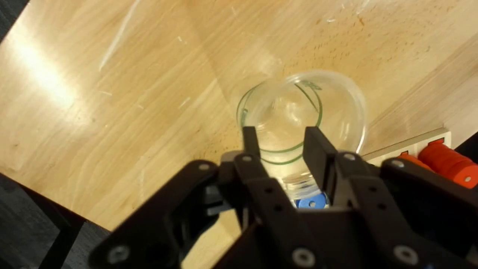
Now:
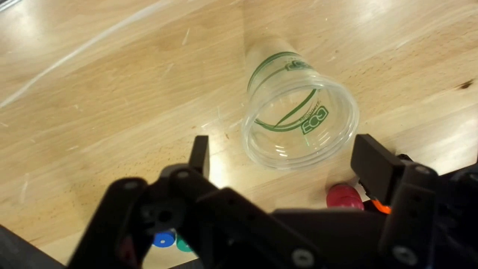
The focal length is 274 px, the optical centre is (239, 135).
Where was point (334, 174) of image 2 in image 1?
out of view
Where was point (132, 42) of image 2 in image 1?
out of view
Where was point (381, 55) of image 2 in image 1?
out of view
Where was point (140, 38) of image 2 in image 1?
out of view
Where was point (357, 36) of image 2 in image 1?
out of view
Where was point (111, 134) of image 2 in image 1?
[217, 70]
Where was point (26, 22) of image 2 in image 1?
out of view
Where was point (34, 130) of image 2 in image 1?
[132, 96]
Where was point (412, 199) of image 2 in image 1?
on the gripper
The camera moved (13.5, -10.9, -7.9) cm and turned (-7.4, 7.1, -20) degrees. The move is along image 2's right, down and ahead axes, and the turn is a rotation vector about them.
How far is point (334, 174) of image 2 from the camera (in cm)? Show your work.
In image 1: out of view, so can't triangulate
Depth ≈ 40.0 cm
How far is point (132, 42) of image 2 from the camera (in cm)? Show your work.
In image 1: out of view, so can't triangulate
Depth ≈ 29.0 cm
